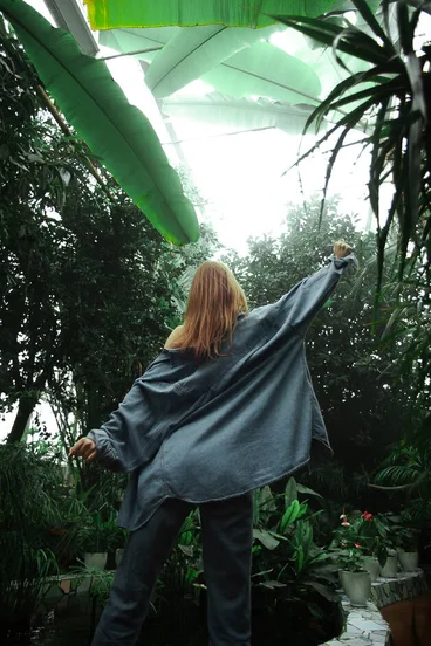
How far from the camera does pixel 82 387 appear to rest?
3.89 meters

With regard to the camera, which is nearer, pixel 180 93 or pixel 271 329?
pixel 271 329

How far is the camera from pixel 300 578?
8.21ft

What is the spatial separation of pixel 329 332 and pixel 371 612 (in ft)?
11.1

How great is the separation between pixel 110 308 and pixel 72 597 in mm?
1762

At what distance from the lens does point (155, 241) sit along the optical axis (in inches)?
152

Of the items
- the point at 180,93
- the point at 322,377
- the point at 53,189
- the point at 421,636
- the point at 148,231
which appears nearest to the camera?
the point at 421,636

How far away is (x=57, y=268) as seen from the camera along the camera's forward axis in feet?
11.5

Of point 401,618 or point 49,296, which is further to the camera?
point 49,296

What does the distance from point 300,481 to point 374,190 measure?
4.32m

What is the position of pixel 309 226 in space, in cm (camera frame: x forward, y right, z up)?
(568, 107, 110)

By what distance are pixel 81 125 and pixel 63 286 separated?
1.68 m

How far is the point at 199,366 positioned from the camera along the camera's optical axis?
1544 millimetres

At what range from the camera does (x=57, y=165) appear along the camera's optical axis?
92.8 inches

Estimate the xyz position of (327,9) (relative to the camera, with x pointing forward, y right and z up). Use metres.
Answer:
(1.64, 0.37, 1.03)

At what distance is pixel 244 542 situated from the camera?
131 cm

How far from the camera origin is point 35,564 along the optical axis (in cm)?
225

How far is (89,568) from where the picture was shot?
8.47ft

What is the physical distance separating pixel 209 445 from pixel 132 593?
1.31ft

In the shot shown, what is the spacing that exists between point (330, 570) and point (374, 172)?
2.22 meters

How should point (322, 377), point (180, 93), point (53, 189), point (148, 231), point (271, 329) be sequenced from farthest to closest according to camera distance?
point (322, 377)
point (148, 231)
point (180, 93)
point (53, 189)
point (271, 329)

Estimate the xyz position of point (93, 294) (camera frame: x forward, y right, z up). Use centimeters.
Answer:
(358, -88, 21)
